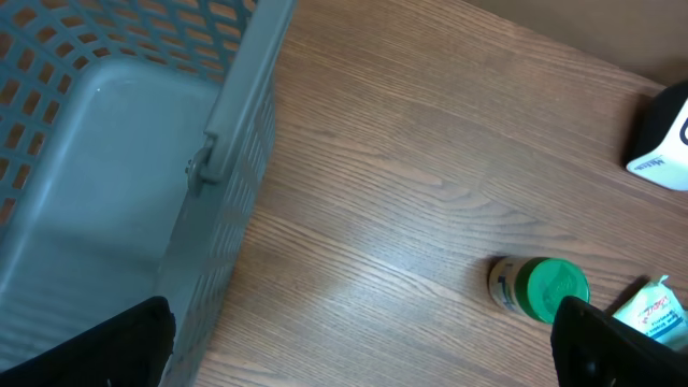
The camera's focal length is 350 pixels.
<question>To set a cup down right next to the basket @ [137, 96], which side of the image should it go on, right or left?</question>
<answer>left</answer>
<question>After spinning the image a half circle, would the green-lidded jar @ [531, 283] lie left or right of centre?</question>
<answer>left</answer>
